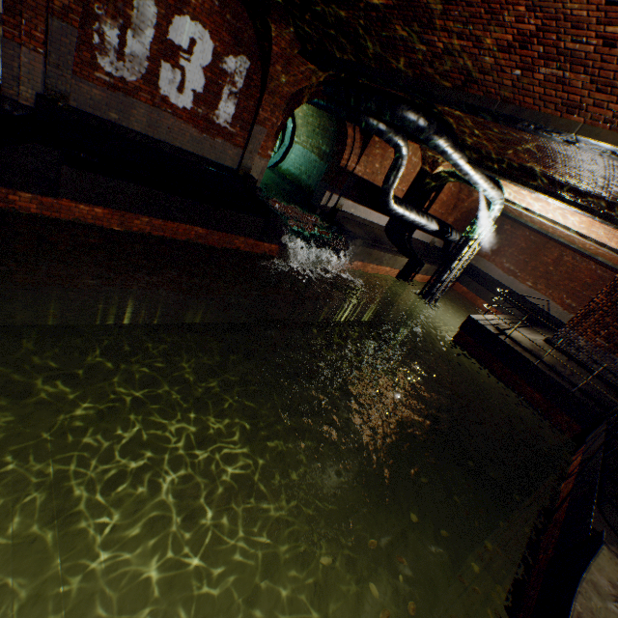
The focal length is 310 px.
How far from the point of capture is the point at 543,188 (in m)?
8.52

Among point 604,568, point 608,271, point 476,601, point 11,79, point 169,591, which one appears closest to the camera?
point 604,568

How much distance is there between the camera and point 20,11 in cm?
620

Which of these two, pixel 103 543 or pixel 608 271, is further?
pixel 608 271

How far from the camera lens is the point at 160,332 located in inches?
396

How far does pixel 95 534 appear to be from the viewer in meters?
5.98

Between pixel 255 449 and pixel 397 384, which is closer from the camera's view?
pixel 255 449

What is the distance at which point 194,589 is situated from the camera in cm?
600

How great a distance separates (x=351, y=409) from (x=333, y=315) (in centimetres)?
497

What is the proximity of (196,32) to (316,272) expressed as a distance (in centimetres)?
809

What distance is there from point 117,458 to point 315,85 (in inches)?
480

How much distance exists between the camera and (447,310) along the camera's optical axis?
2269 centimetres

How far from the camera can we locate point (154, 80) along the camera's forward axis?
313 inches

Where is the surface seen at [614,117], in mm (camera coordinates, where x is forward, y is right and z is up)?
(3777, 3736, 2343)

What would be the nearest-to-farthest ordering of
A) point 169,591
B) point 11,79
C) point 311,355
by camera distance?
point 169,591
point 11,79
point 311,355

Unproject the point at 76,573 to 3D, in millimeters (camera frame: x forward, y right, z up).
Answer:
(5434, -4084, -4644)

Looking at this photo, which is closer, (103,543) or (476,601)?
(476,601)

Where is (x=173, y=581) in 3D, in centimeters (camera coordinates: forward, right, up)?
(601, -264, -531)

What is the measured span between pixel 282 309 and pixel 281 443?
5680 millimetres

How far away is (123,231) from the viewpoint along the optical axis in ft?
25.2

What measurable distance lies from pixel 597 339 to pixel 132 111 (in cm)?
1669

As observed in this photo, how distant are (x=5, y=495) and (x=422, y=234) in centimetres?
2095

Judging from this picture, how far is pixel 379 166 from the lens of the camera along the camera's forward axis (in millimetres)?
14156
